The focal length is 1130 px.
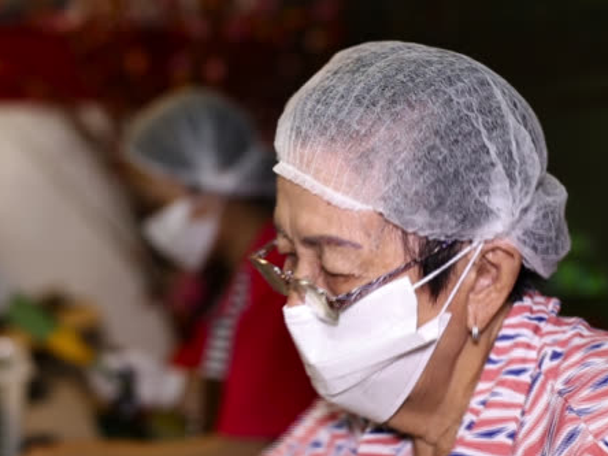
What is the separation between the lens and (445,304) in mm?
1081

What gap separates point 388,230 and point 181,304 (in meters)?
2.56

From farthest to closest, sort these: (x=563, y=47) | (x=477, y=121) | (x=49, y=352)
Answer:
1. (x=49, y=352)
2. (x=563, y=47)
3. (x=477, y=121)

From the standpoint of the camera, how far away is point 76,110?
391 cm

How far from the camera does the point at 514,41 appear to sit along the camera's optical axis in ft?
8.25

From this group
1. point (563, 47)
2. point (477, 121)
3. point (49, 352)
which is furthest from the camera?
point (49, 352)

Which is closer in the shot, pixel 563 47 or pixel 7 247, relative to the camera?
pixel 563 47

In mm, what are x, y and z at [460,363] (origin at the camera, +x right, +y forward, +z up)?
(157, 1130, -136)

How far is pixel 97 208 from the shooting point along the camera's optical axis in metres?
4.07

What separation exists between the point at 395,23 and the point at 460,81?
212 cm

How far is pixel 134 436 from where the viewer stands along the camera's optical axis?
2950 mm

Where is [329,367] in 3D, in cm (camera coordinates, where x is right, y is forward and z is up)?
(3, 112, -14)

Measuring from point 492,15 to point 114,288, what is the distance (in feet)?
6.63

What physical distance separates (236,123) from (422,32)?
629 millimetres

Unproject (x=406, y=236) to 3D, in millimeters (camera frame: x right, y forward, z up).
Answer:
(96, 1064, -8)

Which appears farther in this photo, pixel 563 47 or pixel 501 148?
pixel 563 47

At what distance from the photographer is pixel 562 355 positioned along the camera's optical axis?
106cm

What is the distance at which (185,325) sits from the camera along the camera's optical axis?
368 cm

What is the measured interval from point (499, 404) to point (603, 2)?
1.48 m

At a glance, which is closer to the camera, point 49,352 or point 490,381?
point 490,381

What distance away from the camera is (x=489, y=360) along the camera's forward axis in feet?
3.60

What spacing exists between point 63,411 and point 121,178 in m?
1.15

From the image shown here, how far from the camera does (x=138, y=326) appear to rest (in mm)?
4156
